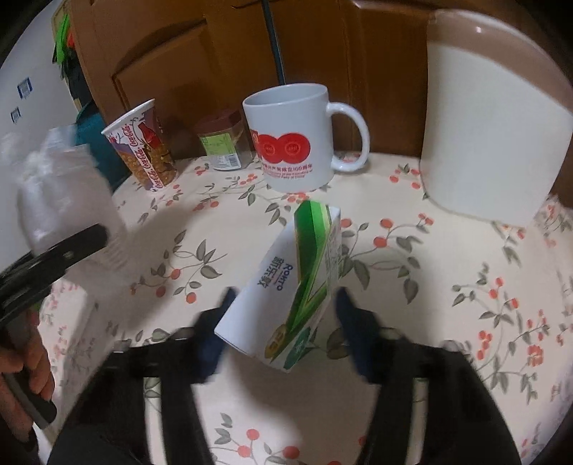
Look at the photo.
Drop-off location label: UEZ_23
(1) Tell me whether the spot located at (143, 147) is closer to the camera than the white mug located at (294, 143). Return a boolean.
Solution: False
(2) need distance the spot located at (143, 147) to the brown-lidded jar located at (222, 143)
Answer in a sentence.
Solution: distance from the spot located at (143, 147) to the brown-lidded jar located at (222, 143) is roughly 11.0 cm
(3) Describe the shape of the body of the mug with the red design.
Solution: Roughly cylindrical
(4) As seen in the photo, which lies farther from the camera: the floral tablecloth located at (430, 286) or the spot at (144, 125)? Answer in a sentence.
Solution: Of the floral tablecloth located at (430, 286) and the spot at (144, 125), the more distant from the viewpoint is the spot at (144, 125).
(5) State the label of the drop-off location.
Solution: The drop-off location is labeled UEZ_23.
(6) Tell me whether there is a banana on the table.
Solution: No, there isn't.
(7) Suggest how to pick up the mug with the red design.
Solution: Grip it by its handle and keep it upright.
